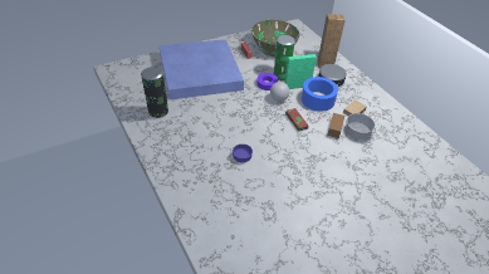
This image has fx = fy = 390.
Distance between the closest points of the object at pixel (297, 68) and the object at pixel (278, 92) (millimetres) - 22 mm
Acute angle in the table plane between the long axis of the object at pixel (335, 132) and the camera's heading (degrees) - 17°
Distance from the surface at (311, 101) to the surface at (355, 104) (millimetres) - 134 mm
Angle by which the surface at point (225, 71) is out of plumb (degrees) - 90°
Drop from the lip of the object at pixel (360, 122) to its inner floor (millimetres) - 29 mm
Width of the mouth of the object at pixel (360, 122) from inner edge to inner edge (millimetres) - 75 mm
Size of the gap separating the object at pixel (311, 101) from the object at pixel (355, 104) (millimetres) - 35 mm
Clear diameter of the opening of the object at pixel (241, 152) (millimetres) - 47 mm
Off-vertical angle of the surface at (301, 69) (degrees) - 0°
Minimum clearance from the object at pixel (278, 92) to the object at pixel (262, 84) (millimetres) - 19 mm
